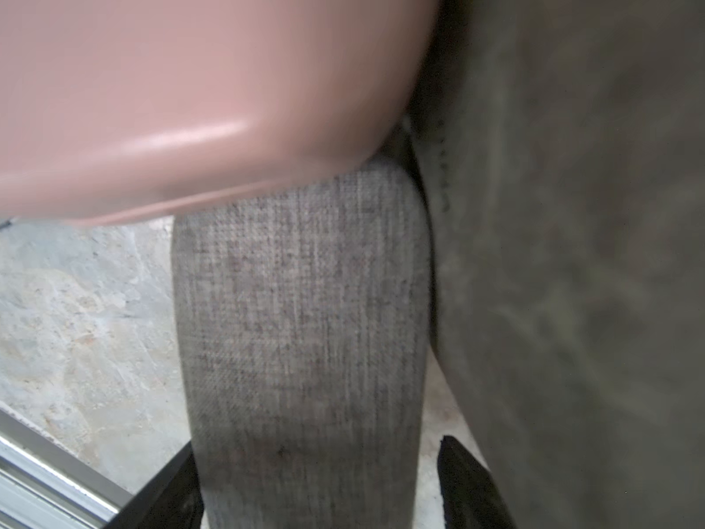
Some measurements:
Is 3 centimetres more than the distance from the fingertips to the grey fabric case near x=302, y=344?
No
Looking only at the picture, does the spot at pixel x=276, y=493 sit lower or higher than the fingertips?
Lower
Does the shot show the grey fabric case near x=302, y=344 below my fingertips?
No
